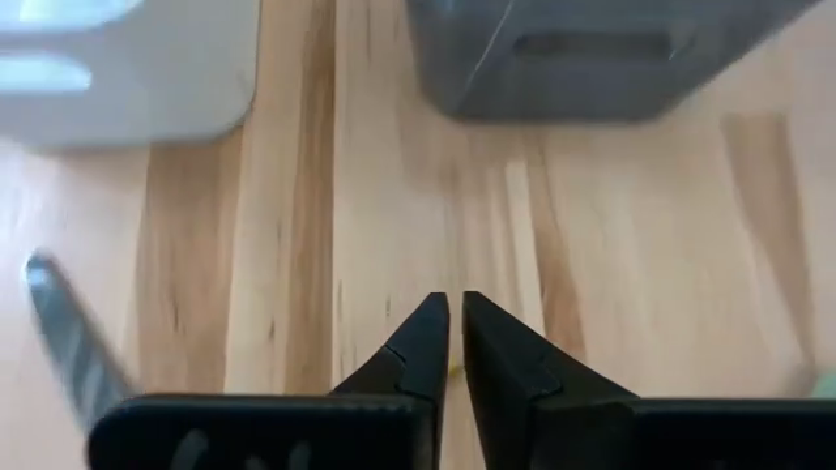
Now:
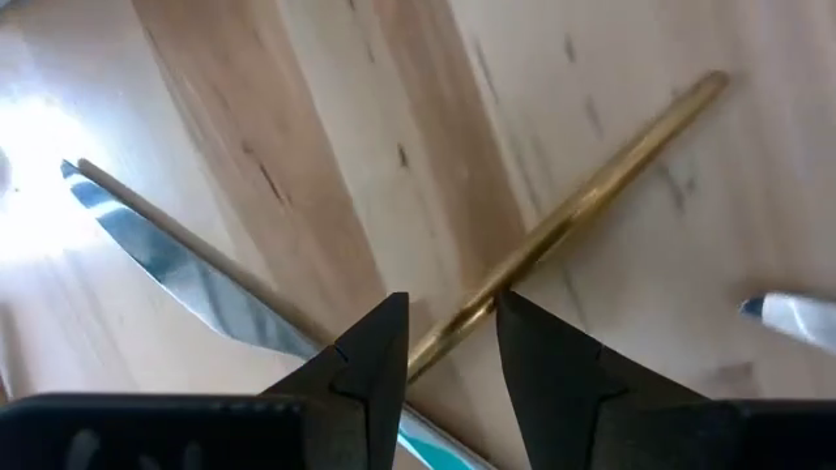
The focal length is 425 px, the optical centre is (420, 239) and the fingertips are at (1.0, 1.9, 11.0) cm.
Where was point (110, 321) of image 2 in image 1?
out of view
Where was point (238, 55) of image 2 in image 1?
[197, 234]
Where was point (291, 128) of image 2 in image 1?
[209, 292]
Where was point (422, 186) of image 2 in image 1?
[277, 351]
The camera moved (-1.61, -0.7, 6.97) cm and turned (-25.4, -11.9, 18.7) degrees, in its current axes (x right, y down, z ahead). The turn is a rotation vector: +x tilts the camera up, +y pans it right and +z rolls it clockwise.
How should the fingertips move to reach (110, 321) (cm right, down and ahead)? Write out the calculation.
Same point in image 1: out of view, so can't triangulate
Depth ≈ 15.1 cm
Right of the camera ≈ -11.2 cm
Down from the camera ≈ 3.0 cm
From the fingertips = (right, down, depth) - fingertips = (-11.2, 3.0, 15.1) - (1.0, 1.9, 11.0) = (-12.2, 1.1, 4.1) cm
Between the fingers? no
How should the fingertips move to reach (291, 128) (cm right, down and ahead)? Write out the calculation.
Same point in image 1: (209, 292)
Lens distortion: small
With the camera's turn undone = (209, 292) rotated by (25.4, 11.9, -18.7) degrees = (304, 153)
Disparity in y = 153 - 128 = 25 px
Pixels from centre = 153 - 239 = -86 px
Depth = (focal length · move down - pixels from centre · move ahead) / disparity = (425 · (-0.7) - (-86) · 6.97) / 25 = (-297.5 - (-599.42)) / 25 = 301.92 / 25 = 12.1 cm
Right of the camera = (x - centre x) · depth / focal length = (291 - 420) · 12.1 / 425 = -3.7 cm
Down from the camera = (y - centre y) · depth / focal length = (128 - 239) · 12.1 / 425 = -3.2 cm
From the fingertips = (right, down, depth) - fingertips = (-3.7, -3.2, 12.1) - (1.0, 1.9, 11.0) = (-4.7, -5.1, 1.1) cm
Between the fingers? no
